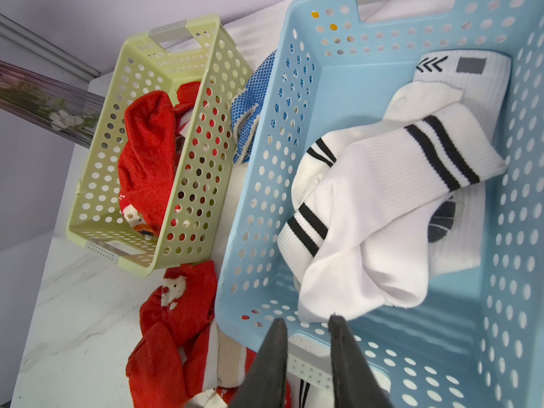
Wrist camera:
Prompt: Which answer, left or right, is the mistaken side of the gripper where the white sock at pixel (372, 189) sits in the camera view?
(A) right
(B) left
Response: B

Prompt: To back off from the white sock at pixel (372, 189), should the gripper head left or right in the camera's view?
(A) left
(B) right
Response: A

